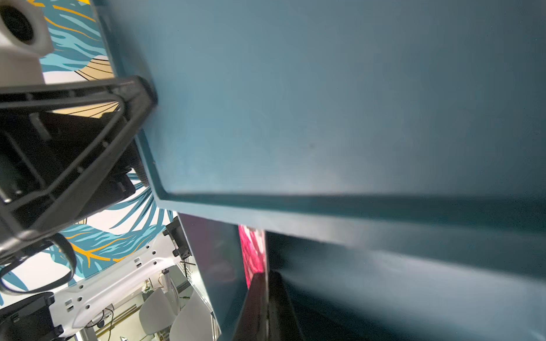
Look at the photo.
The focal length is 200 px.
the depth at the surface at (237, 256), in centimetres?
I'd estimate 15.0 cm.

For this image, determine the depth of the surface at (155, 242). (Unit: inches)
The depth is 15.6 in.

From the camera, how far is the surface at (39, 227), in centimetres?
The surface at (39, 227) sits about 9.1 cm away.

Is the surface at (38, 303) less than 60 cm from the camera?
Yes

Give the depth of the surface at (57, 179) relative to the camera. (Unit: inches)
It's about 3.7 in away.

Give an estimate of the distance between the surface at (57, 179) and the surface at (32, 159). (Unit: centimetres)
Straight line: 1.4 cm.

